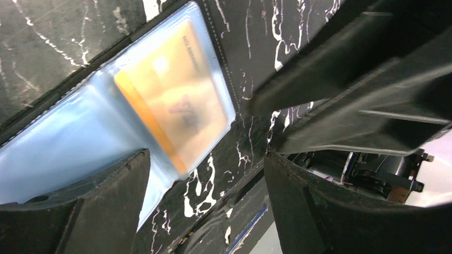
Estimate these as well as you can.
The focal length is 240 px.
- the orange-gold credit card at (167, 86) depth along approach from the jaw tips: 2.9 centimeters
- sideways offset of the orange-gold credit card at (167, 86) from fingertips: 2.3 centimeters left
